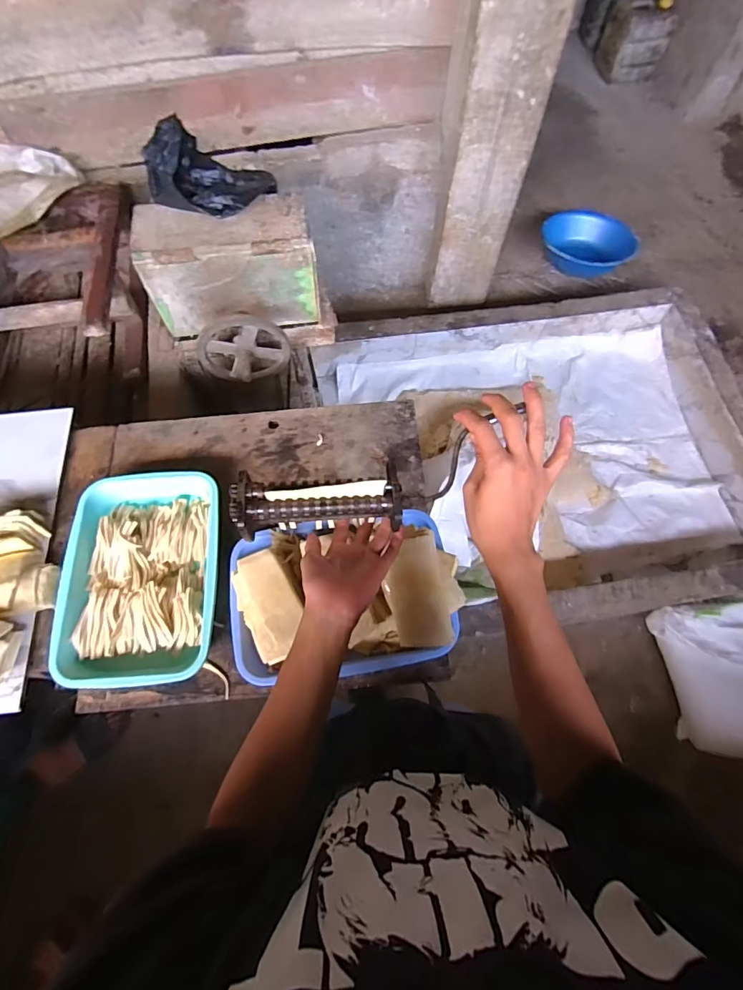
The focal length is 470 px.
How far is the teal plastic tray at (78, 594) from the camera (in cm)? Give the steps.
Endpoints: (134, 473), (132, 689)
Actual size ≈ 32.4 cm
Size in pixels = √((134 - 132)² + (689 - 473)²) = 216 px
Distance = focal length · actual size / size in pixels = 470 · 32.4 / 216 = 70.5 cm
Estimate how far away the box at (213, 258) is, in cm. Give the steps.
Endpoints: (131, 261), (316, 261)
Actual size ≈ 40.3 cm
Size in pixels = 316 - 131 = 185 px
Distance = focal length · actual size / size in pixels = 470 · 40.3 / 185 = 102.4 cm
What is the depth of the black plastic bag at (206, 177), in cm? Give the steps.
Endpoints: (158, 121), (276, 193)
Actual size ≈ 27.1 cm
Size in pixels = √((276 - 158)² + (193 - 121)²) = 138 px
Distance = focal length · actual size / size in pixels = 470 · 27.1 / 138 = 92.3 cm
